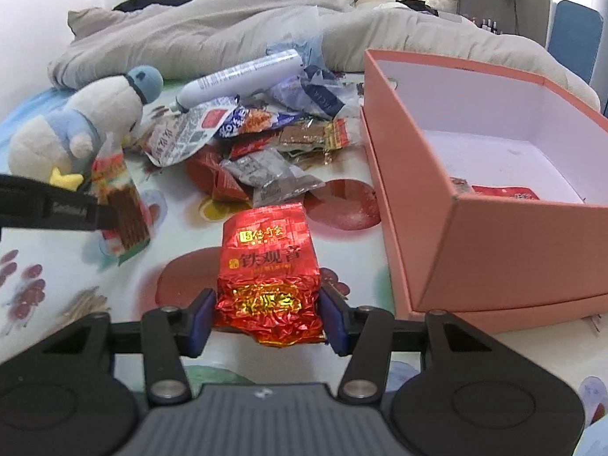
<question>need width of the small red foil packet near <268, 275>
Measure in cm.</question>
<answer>4.6 cm</answer>
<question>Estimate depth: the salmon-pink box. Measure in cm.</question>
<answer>14.2 cm</answer>
